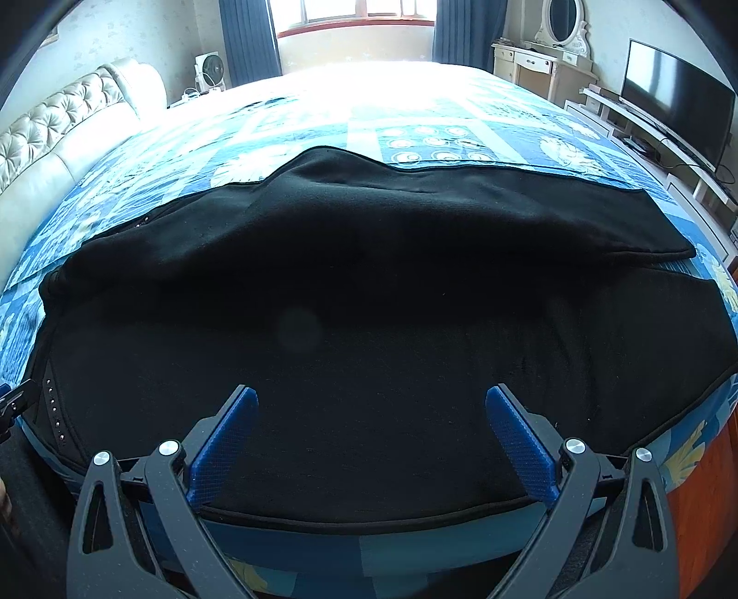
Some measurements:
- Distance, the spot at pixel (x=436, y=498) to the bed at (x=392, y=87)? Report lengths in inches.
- 32.0 inches
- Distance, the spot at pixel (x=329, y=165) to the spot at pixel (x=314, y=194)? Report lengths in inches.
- 2.5 inches
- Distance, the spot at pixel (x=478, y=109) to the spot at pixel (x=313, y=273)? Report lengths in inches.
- 20.7 inches
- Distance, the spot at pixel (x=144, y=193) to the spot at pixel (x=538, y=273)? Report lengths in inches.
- 21.7 inches
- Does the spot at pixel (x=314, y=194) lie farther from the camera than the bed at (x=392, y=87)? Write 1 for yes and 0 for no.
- 0
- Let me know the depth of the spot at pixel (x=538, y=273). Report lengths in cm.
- 17.7 centimeters
